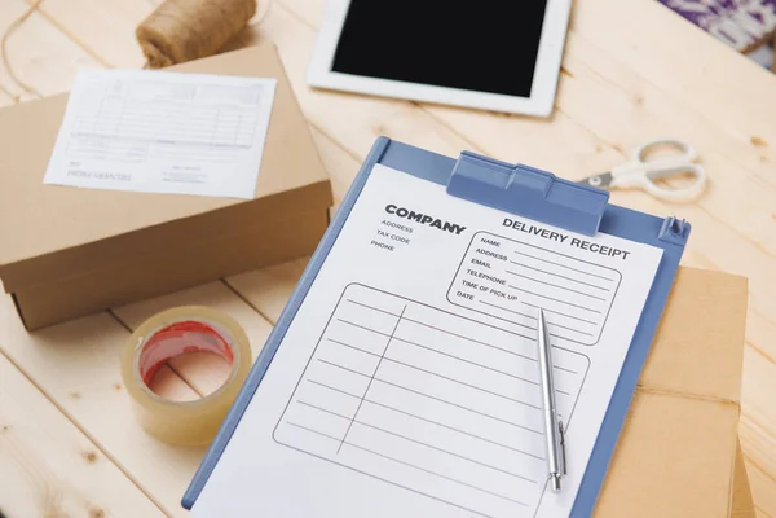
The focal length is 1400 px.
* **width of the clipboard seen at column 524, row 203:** 23.5 centimetres
